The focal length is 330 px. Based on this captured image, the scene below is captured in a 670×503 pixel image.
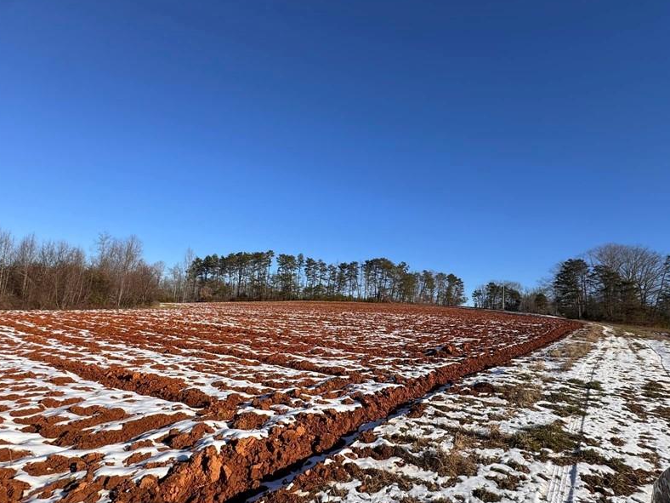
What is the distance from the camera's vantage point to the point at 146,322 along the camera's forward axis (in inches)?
897

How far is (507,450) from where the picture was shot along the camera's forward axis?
182 inches

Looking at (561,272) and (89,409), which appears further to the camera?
(561,272)

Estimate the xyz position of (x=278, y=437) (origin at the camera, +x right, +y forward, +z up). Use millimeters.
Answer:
(-871, 5005, -2990)

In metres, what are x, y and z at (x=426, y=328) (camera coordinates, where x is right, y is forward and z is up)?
(6.98, 23.75, -5.97)

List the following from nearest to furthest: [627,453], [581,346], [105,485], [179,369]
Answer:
[105,485] < [627,453] < [179,369] < [581,346]

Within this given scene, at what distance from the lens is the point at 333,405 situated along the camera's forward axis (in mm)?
6423

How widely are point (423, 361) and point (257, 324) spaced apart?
14.8 m

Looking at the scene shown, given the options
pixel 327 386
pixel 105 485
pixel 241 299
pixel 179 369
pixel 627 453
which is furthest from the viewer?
pixel 241 299

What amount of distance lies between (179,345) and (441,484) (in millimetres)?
12397

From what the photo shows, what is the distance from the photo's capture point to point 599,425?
5.49m

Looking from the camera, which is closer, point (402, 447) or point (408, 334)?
point (402, 447)

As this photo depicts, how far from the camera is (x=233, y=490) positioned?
383cm

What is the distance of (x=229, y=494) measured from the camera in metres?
3.76

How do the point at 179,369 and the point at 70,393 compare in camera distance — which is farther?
the point at 179,369

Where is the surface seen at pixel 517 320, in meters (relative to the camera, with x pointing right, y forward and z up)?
(21.02, 35.53, -8.18)

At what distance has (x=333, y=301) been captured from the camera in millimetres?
70372

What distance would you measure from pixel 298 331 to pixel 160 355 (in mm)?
9079

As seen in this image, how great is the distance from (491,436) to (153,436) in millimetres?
5416

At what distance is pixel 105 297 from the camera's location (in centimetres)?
4330

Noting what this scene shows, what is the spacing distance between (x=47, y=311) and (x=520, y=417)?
121 feet

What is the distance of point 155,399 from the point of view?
6870mm

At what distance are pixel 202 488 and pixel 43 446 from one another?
106 inches
